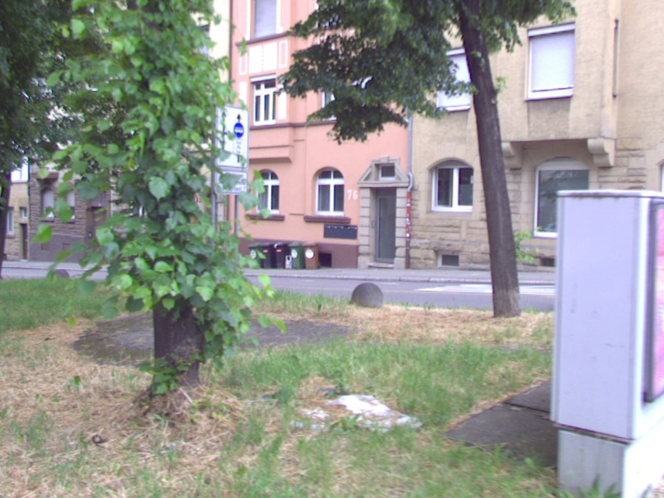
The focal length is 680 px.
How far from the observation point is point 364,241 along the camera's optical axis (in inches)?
885

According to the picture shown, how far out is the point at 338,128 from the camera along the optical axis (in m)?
7.59

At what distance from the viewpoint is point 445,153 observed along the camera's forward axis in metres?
20.3

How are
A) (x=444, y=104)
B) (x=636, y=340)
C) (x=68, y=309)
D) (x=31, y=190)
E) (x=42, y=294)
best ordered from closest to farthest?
1. (x=636, y=340)
2. (x=444, y=104)
3. (x=68, y=309)
4. (x=42, y=294)
5. (x=31, y=190)

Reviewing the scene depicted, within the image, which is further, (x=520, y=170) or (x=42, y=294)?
(x=520, y=170)

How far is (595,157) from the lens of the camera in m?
17.0

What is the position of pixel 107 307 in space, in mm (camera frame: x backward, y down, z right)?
(-9655, 793, -3147)

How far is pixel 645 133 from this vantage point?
16.5 meters

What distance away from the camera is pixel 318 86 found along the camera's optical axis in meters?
6.83

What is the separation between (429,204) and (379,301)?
11.3 meters

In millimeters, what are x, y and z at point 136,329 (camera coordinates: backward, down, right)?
(-8334, 941, -2362)

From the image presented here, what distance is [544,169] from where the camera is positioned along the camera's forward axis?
1912 cm

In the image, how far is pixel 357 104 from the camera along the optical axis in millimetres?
7504

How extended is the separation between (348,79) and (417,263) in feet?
47.4

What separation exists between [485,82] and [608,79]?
1013 cm

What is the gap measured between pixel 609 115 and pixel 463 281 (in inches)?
209

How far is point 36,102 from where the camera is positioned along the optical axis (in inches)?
454

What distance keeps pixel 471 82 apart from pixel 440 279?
34.4ft

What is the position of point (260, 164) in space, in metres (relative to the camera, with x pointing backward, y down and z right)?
(-4.18, -0.50, -0.44)

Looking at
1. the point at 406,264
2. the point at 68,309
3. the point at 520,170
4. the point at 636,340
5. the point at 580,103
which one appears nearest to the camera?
the point at 636,340

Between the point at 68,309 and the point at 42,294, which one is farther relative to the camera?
the point at 42,294

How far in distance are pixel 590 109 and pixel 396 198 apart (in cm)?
672

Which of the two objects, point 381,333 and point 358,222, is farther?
point 358,222
